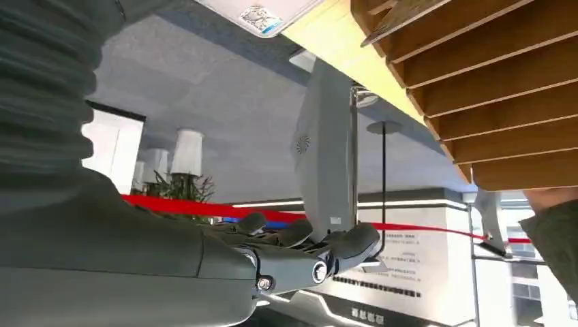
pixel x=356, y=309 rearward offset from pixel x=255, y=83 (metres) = 3.87
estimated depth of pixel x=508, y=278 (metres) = 5.03
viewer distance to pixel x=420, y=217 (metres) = 5.25
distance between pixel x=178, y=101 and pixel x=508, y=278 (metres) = 5.91
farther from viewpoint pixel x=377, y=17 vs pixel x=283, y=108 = pixel x=283, y=108
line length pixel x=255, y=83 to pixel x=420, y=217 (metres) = 4.42
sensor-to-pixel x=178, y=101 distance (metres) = 2.31
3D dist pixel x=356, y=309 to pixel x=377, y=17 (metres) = 6.52
